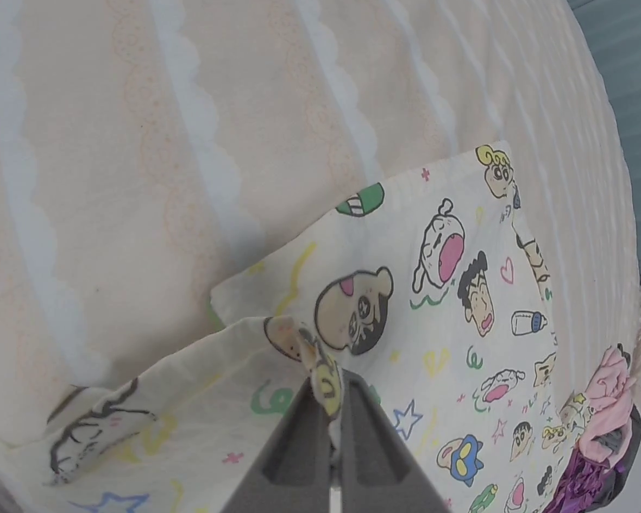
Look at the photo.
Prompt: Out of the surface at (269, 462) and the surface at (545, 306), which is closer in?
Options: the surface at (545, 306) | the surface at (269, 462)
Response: the surface at (269, 462)

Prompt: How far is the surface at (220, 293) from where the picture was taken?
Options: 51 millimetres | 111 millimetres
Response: 111 millimetres

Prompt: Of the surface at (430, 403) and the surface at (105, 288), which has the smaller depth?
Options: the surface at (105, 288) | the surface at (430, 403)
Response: the surface at (105, 288)

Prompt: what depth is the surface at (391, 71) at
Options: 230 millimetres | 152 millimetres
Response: 152 millimetres

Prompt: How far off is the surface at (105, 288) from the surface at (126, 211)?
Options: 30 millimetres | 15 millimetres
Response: 30 millimetres

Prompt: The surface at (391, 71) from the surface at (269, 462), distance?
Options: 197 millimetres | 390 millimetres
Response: 197 millimetres

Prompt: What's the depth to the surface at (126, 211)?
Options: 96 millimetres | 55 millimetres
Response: 96 millimetres

